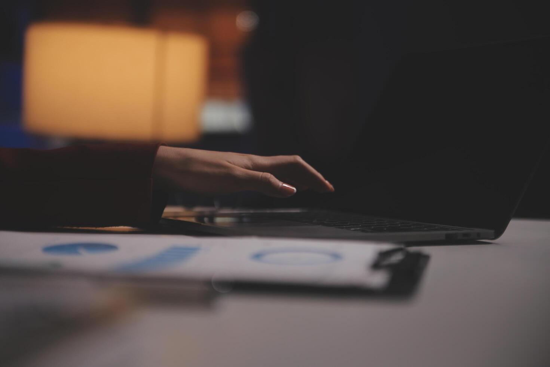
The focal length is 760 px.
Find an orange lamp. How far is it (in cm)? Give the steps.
Position in the image: (114, 82)
Endpoints: (24, 76), (204, 89)
Size in the image = sqrt((204 - 24)^2 + (89 - 76)^2) = 180 px
Physical size: about 28.3 cm
Depth = focal length * physical size / size in the image = 760 * 28.3 / 180 = 119.5 cm
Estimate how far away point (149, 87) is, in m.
1.210
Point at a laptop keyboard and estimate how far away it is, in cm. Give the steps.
Position in the image: (367, 224)
Endpoints: (281, 218), (464, 229)
Size in the image = sqrt((464 - 281)^2 + (229 - 218)^2) = 183 px
Physical size: about 14.9 cm
Depth = focal length * physical size / size in the image = 760 * 14.9 / 183 = 61.9 cm
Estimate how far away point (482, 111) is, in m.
0.664
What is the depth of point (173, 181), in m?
0.642
